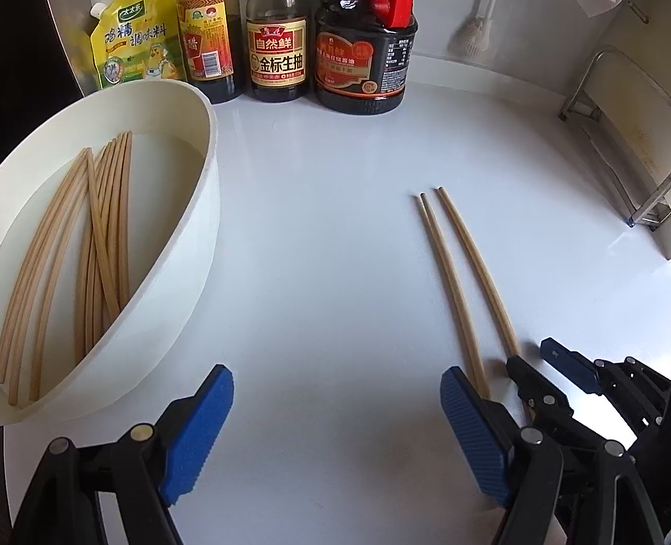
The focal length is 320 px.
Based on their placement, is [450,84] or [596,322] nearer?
[596,322]

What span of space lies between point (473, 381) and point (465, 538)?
104 millimetres

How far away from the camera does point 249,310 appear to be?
0.20 m

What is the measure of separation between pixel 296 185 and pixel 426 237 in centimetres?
11.1

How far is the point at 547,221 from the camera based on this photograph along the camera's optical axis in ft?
0.83

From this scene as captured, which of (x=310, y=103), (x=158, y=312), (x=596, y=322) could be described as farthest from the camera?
(x=310, y=103)

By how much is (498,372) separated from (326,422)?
11.6cm

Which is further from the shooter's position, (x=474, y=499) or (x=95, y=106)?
(x=95, y=106)

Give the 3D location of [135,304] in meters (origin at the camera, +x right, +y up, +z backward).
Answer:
(-0.080, -0.012, -0.109)

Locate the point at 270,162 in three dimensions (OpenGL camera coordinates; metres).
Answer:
(-0.056, 0.096, -0.263)

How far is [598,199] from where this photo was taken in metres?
0.28

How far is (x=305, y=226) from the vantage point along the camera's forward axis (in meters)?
0.23

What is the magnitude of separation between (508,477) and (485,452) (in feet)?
0.04

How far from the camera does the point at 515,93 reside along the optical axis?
35.3 centimetres

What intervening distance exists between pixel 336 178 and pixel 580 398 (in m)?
0.27

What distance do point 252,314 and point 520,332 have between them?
0.609ft

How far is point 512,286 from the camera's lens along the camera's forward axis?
0.706ft

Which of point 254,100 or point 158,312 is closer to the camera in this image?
point 158,312

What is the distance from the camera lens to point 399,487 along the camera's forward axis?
0.15 metres

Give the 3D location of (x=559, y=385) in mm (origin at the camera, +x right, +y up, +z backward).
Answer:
(162, -80, -178)

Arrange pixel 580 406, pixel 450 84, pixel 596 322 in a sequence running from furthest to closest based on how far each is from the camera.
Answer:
pixel 450 84, pixel 596 322, pixel 580 406

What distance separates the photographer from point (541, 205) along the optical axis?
262 millimetres

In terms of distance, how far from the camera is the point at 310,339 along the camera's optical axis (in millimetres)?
190
